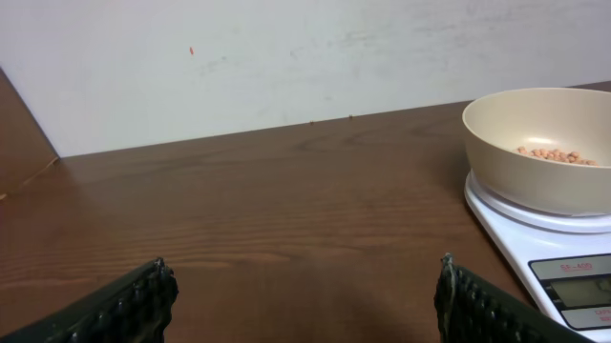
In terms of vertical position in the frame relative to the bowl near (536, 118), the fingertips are further down.
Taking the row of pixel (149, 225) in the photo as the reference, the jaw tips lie below it.
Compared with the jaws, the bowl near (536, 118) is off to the right.
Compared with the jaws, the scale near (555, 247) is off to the right.
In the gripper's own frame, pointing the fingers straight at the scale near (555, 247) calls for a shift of 21 cm right and 10 cm down.
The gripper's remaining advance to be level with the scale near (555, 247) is 13 cm.
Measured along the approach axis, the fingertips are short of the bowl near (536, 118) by 27 cm.
